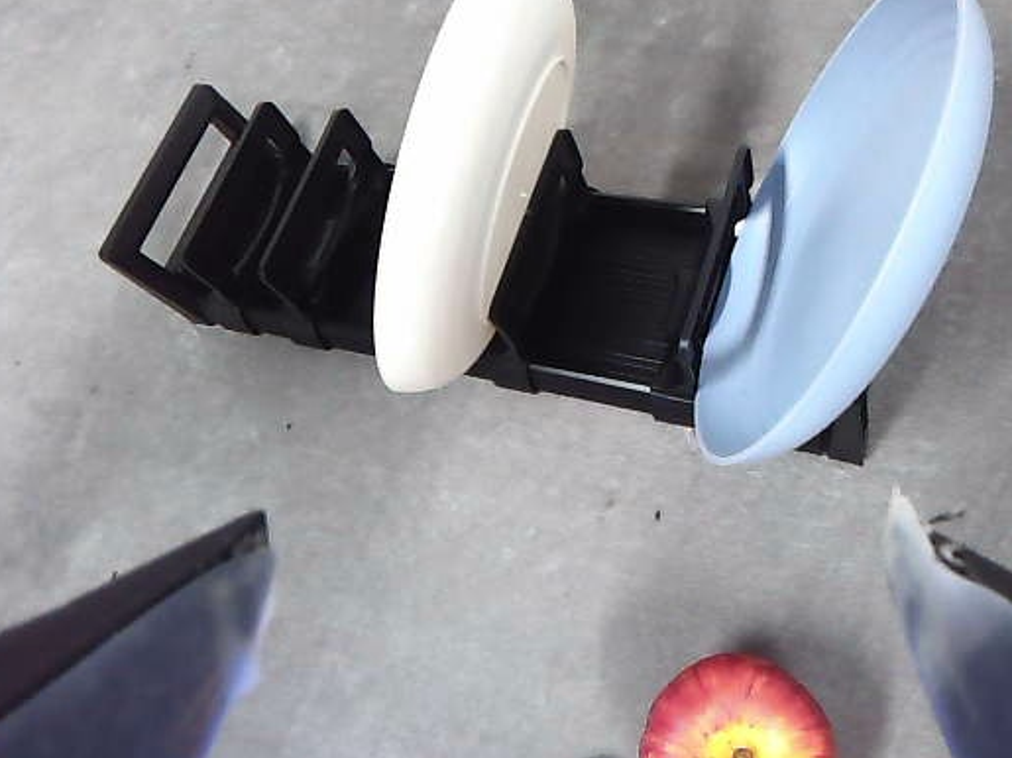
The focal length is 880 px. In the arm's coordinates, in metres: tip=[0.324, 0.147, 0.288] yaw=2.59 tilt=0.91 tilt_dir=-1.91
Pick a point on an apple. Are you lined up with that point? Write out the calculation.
Apple: pixel (737, 747)
Where the gripper would land if it went straight down: (734, 722)
Gap right in the picture ≈ 0.001 m
Gap up in the picture ≈ -0.008 m
Picture right, in the arm's axes = (cos(yaw), sin(yaw)) = (cos(2.59), sin(2.59)) = (-0.852, 0.524)
Picture up, in the arm's axes = (-sin(yaw), cos(yaw)) = (-0.524, -0.852)
Move = gap right × picture right + gap up × picture up = 0.001 × (-0.852, 0.524) + (-0.008) × (-0.524, -0.852) = (0.003, 0.007) m
Goal = tip + move = (0.324, 0.147) + (0.003, 0.007) = (0.327, 0.154) m
Length of the move = √(0.003² + 0.007²) = 0.008 m
Lined up (within 0.02 m)? 0.008 < 0.02, so yes
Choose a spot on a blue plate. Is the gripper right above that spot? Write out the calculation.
Blue plate: pixel (851, 226)
Where the gripper would land if it went straight down: (734, 722)
Gap right in the picture ≈ 0.063 m
Gap up in the picture ≈ 0.181 m
Picture right, in the arm's axes = (cos(yaw), sin(yaw)) = (cos(2.59), sin(2.59)) = (-0.852, 0.524)
Picture up, in the arm's axes = (-sin(yaw), cos(yaw)) = (-0.524, -0.852)
Move = gap right × picture right + gap up × picture up = 0.063 × (-0.852, 0.524) + 0.181 × (-0.524, -0.852) = (-0.149, -0.121) m
Goal = tip + move = (0.324, 0.147) + (-0.149, -0.121) = (0.175, 0.026) m
Length of the move = √((-0.149)² + (-0.121)²) = 0.192 m
Lined up (within 0.02 m)? 0.192 ≥ 0.02, so no
